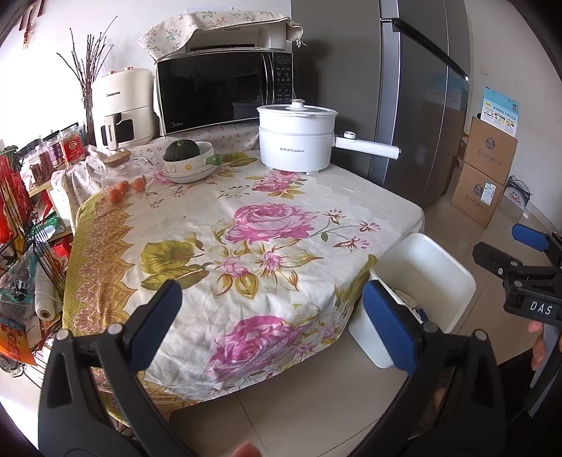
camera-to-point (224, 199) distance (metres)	0.48
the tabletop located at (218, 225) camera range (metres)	0.41
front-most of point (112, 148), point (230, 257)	point (230, 257)
